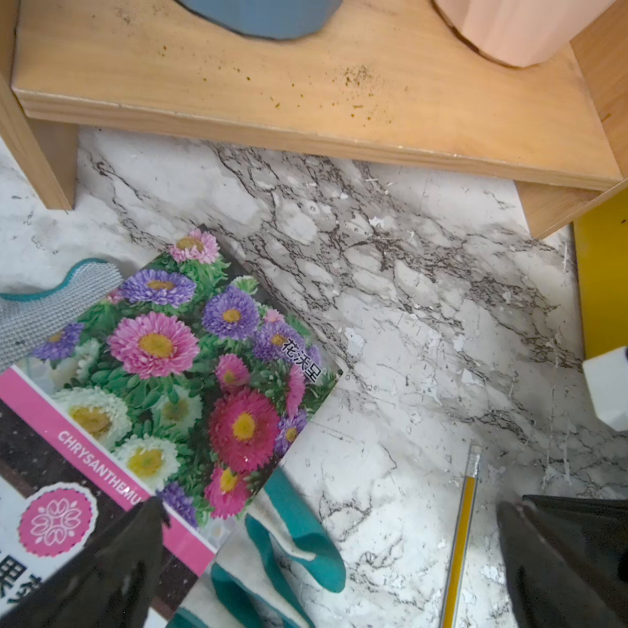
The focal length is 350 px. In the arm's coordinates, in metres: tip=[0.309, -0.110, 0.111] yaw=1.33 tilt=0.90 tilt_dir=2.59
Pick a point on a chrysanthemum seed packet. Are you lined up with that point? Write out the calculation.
Chrysanthemum seed packet: pixel (164, 400)
Spot straight below the gripper: (265, 497)
Error right in the image: about -0.050 m
Error up in the image: about 0.038 m
Image right, in the arm's axes = (cos(yaw), sin(yaw)) = (cos(1.33), sin(1.33)) = (0.238, 0.971)
Image up, in the arm's axes = (-sin(yaw), cos(yaw)) = (-0.971, 0.238)
Move = error right * image right + error up * image up = -0.050 * (0.238, 0.971) + 0.038 * (-0.971, 0.238) = (-0.049, -0.040) m
Goal = tip + move = (0.309, -0.110) + (-0.049, -0.040) = (0.260, -0.150) m
Length of the move = sqrt((-0.049)^2 + (-0.040)^2) = 0.063 m
Lined up (within 0.02 m)? 0.063 >= 0.02, so no
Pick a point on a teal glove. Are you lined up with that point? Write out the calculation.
Teal glove: pixel (245, 574)
Spot straight below the gripper: (265, 497)
Error right in the image: about -0.009 m
Error up in the image: about -0.028 m
Image right, in the arm's axes = (cos(yaw), sin(yaw)) = (cos(1.33), sin(1.33)) = (0.238, 0.971)
Image up, in the arm's axes = (-sin(yaw), cos(yaw)) = (-0.971, 0.238)
Move = error right * image right + error up * image up = -0.009 * (0.238, 0.971) + (-0.028) * (-0.971, 0.238) = (0.025, -0.015) m
Goal = tip + move = (0.309, -0.110) + (0.025, -0.015) = (0.334, -0.125) m
Length of the move = sqrt(0.025^2 + (-0.015)^2) = 0.029 m
Lined up (within 0.02 m)? 0.029 >= 0.02, so no
